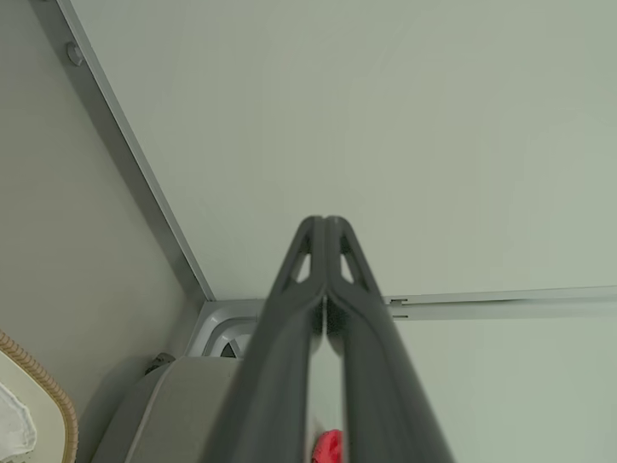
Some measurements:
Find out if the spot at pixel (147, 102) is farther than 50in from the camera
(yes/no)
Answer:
no
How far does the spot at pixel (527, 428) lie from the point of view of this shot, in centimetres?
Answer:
approx. 99.8cm
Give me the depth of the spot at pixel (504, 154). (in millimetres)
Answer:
approx. 649mm
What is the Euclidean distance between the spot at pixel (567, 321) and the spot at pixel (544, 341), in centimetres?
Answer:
approx. 6.5cm
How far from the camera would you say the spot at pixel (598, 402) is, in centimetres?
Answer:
approx. 91.2cm
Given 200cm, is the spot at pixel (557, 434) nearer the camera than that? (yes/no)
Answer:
yes
